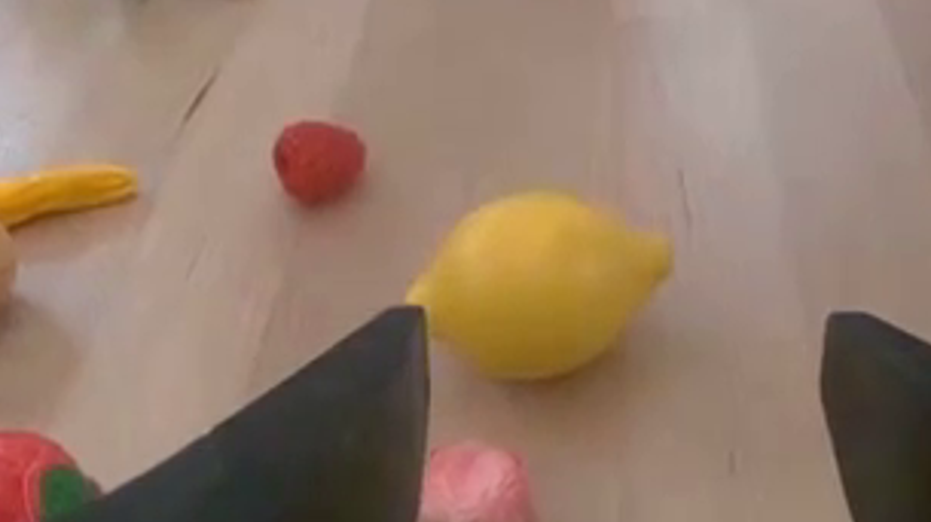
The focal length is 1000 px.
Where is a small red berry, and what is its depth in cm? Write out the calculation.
Position in the image: (322, 148)
Edge pixels: (276, 164), (361, 164)
Size in pixels = 361 − 276 = 85 px
Physical size ≈ 2.5 cm
Depth = focal length × physical size / size in pixels = 1000 × 2.5 / 85 = 29.4 cm
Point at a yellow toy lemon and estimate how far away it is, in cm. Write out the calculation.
Position in the image: (544, 276)
Edge pixels: (477, 367), (591, 208)
Size in pixels = √((591 − 477)² + (367 − 208)²) = 196 px
Physical size ≈ 4.5 cm
Depth = focal length × physical size / size in pixels = 1000 × 4.5 / 196 = 23.0 cm
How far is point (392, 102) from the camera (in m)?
0.336
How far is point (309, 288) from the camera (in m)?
0.275
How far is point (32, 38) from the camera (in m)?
0.391
